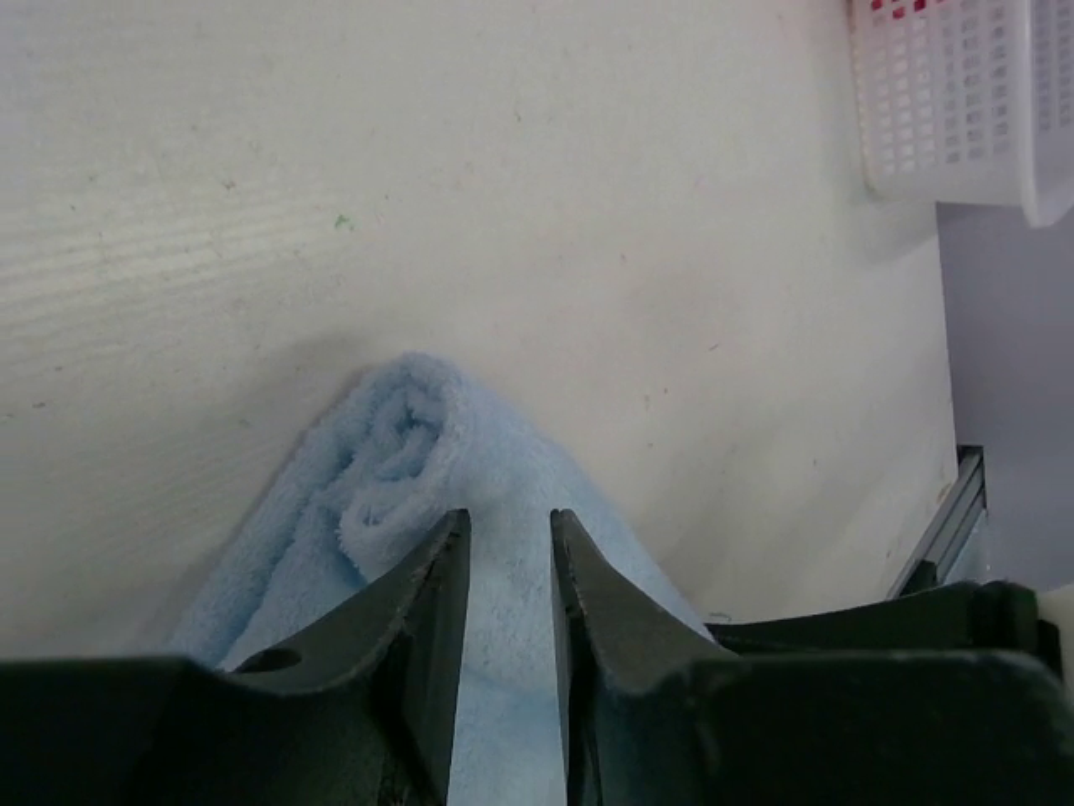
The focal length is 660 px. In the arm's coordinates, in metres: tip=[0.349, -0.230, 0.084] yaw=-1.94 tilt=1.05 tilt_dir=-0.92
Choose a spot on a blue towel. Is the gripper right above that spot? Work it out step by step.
Blue towel: at (420, 444)
Where the gripper would land: (434, 500)
Offset right in the picture ≈ 0.003 m
Offset up in the picture ≈ 0.014 m
Picture right, in the arm's axes = (cos(yaw), sin(yaw)) = (cos(-1.94), sin(-1.94)) = (-0.361, -0.933)
Picture up, in the arm's axes = (-sin(yaw), cos(yaw)) = (0.933, -0.361)
Move = offset right * picture right + offset up * picture up = 0.003 * (-0.361, -0.933) + 0.014 * (0.933, -0.361) = (0.012, -0.008) m
Goal = tip + move = (0.349, -0.230) + (0.012, -0.008) = (0.361, -0.238) m
Distance to move = sqrt(0.012^2 + (-0.008)^2) = 0.014 m
Lined up (within 0.02 m)? 0.014 < 0.02, so yes
